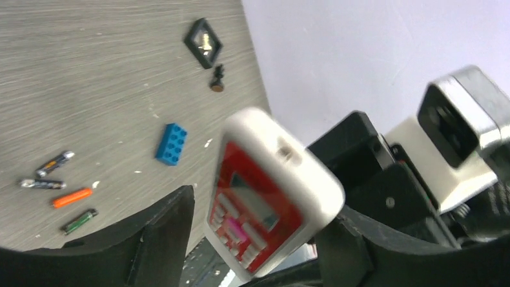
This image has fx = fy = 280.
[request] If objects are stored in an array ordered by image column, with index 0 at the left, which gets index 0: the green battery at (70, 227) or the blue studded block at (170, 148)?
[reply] the green battery
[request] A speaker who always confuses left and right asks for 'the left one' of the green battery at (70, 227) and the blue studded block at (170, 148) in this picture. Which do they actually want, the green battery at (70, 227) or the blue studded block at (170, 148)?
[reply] the blue studded block
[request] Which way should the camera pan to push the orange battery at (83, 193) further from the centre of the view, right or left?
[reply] right
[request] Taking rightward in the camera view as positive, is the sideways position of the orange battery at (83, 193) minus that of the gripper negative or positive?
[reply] negative
